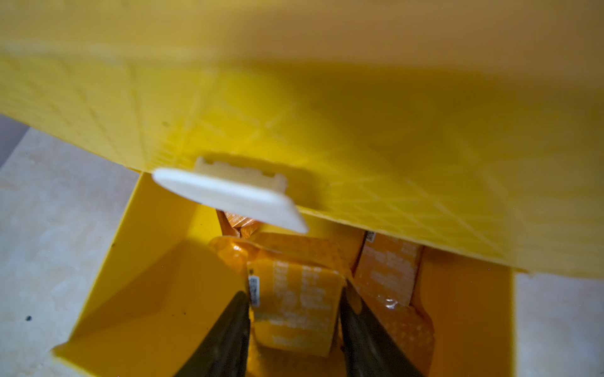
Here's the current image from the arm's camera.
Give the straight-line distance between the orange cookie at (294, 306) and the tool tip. 2.0cm
